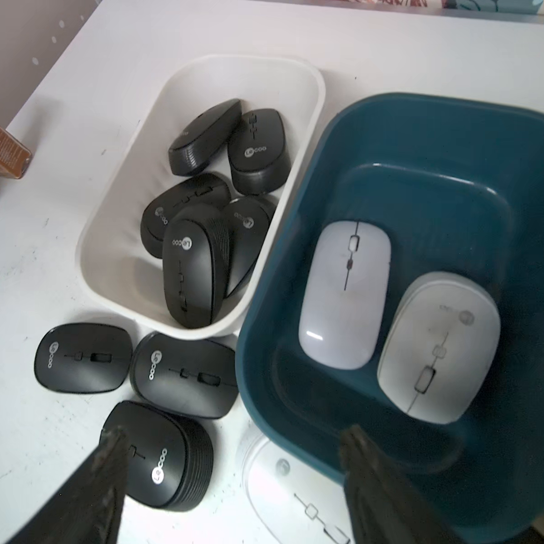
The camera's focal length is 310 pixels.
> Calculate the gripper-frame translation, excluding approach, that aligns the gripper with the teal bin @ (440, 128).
Right 15.4 centimeters / up 7.4 centimeters.
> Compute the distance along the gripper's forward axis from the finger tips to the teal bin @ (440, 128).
About 19.1 centimeters.
